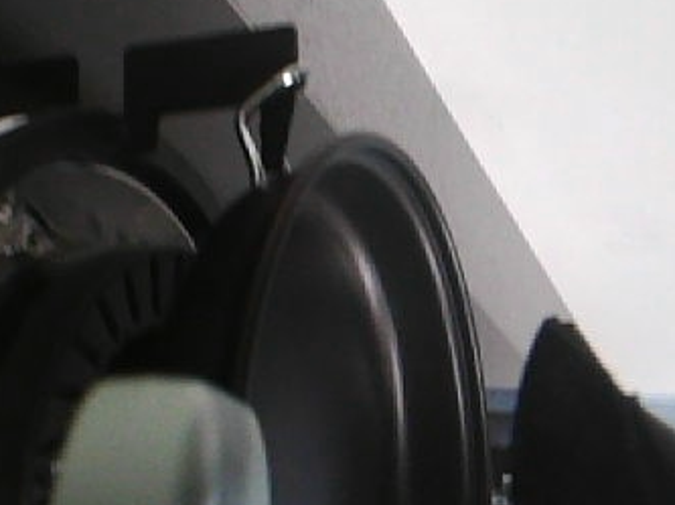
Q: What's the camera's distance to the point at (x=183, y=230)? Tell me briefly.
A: Approximately 29.0 cm.
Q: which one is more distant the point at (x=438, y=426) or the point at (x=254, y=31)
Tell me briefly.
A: Farther: the point at (x=438, y=426)
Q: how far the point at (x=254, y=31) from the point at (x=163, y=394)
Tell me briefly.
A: ~17.4 cm
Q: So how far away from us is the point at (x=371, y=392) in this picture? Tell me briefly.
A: Roughly 29.2 cm from the viewpoint.
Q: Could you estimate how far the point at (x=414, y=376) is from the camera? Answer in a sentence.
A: It's roughly 30.0 cm from the lens.
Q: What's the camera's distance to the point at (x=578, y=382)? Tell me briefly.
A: 10.6 cm from the camera.
